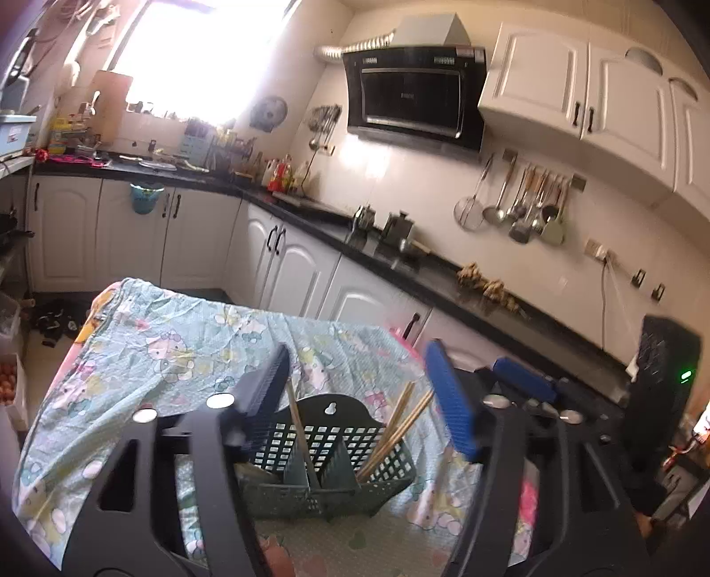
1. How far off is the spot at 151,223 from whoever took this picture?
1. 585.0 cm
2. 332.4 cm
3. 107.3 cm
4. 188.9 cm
3
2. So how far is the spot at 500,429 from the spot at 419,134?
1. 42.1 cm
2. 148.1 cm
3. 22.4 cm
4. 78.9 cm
2
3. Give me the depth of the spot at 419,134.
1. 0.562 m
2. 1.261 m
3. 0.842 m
2
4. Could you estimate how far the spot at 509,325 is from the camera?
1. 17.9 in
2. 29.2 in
2
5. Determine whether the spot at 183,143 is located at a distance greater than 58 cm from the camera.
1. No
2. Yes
2
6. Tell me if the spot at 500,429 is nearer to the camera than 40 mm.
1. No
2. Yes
1
